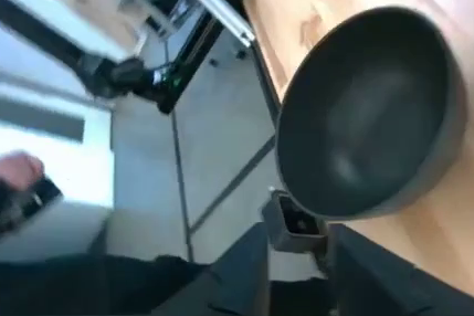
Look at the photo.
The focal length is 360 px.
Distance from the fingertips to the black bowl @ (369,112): 21.8 centimeters.
